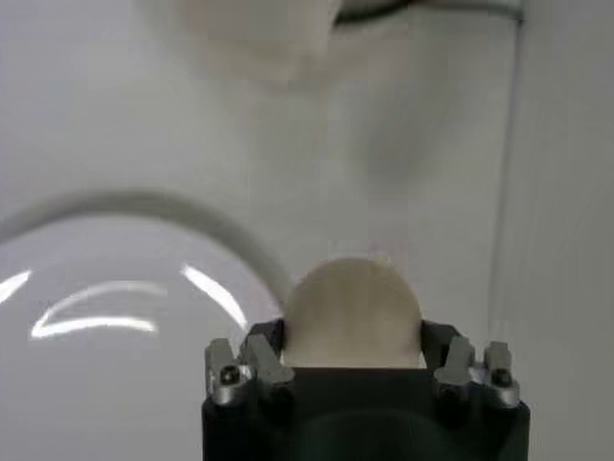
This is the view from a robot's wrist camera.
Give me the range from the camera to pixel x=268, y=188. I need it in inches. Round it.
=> 16 inches from the camera.
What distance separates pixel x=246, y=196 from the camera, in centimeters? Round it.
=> Depth: 40 centimeters.
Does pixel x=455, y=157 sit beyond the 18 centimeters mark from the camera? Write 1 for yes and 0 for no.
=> 1
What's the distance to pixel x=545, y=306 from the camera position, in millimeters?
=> 465 millimeters.
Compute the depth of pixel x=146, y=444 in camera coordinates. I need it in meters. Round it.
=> It's roughly 0.38 meters from the lens.
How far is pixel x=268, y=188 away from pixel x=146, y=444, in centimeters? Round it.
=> About 26 centimeters.
